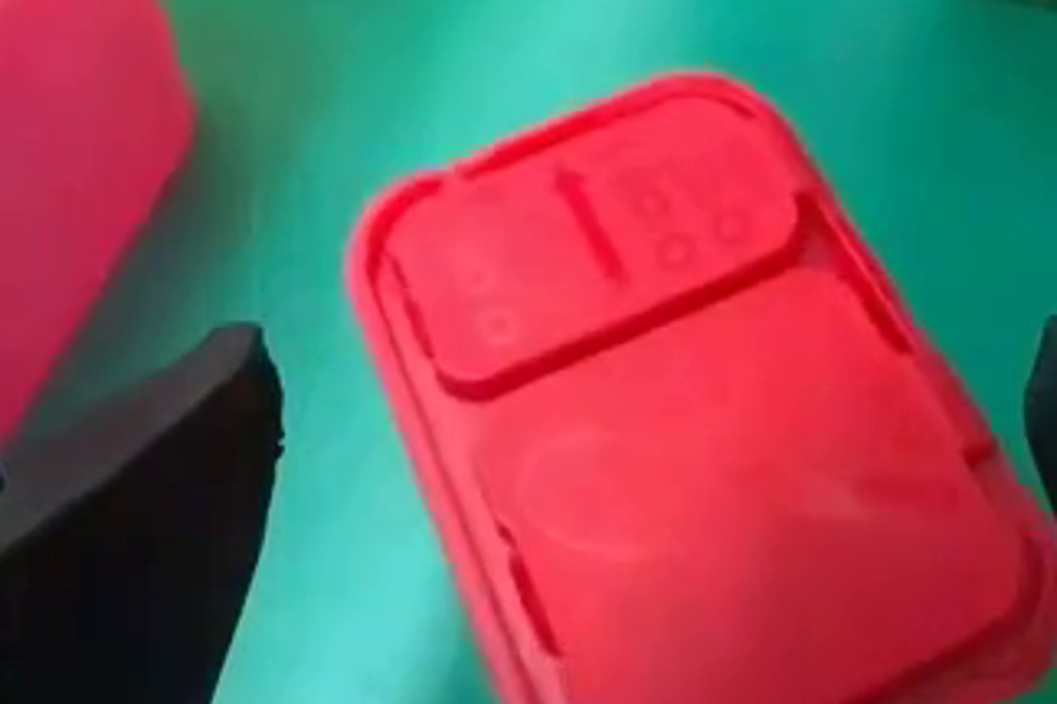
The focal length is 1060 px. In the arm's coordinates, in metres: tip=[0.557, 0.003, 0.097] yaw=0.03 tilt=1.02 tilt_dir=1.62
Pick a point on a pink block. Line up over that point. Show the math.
Pink block: at (695, 410)
Spot straight below the gripper: (655, 381)
Gap right in the image ≈ 0.003 m
Gap up in the image ≈ -0.011 m
Image right, in the arm's axes = (cos(yaw), sin(yaw)) = (cos(0.03), sin(0.03)) = (1.000, 0.030)
Image up, in the arm's axes = (-sin(yaw), cos(yaw)) = (-0.030, 1.000)
Move = gap right × image right + gap up × image up = 0.003 × (1.000, 0.030) + (-0.011) × (-0.030, 1.000) = (0.003, -0.011) m
New position = tip + move = (0.557, 0.003) + (0.003, -0.011) = (0.560, -0.008) m
Length of the move = √(0.003² + (-0.011)²) = 0.011 m
Already lined up (within 0.02 m)? 0.011 < 0.02, so yes
